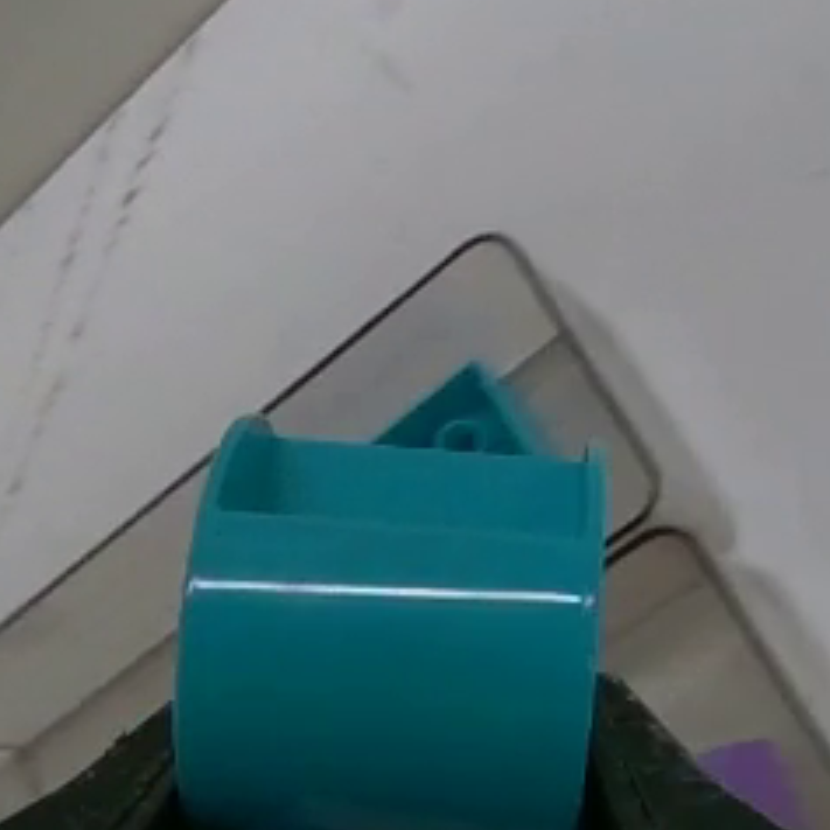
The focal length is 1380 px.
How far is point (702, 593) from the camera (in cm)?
32.9
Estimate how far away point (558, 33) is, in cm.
37.2
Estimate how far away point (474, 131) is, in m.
0.380
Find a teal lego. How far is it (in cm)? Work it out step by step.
Position in the image: (393, 593)
Opposite edges: (179, 651), (594, 683)
Span in pixels = √((594 - 179)² + (683 - 651)²) = 416 px
Physical span ≈ 3.3 cm
Depth = focal length × physical span / span in pixels = 1380 × 3.3 / 416 = 10.9 cm
